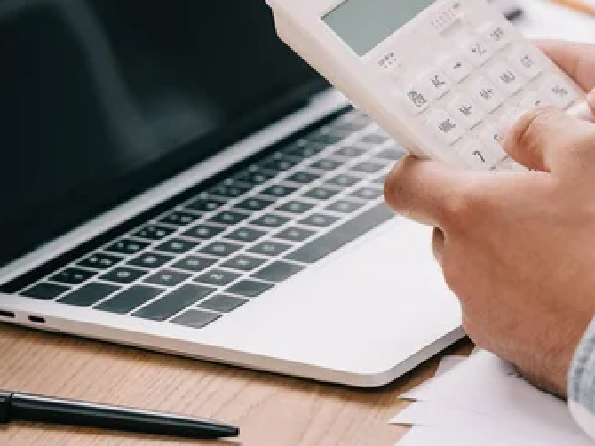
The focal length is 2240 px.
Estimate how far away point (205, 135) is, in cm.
102.5
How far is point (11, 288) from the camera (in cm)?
92.2
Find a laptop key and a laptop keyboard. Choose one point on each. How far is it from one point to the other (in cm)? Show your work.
Laptop key: pixel (341, 235), depth ≈ 95.1 cm
Laptop keyboard: pixel (240, 231), depth ≈ 95.7 cm
Difference in the image plane ≈ 4.4 cm
Depth difference = 95.7 - 95.1 = 0.6 cm
Distance = √(difference in the image plane² + depth difference²) = √(4.4² + 0.6²) = 4.4 cm
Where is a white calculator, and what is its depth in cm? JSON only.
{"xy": [425, 52], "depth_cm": 92.1}
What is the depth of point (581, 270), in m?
0.828
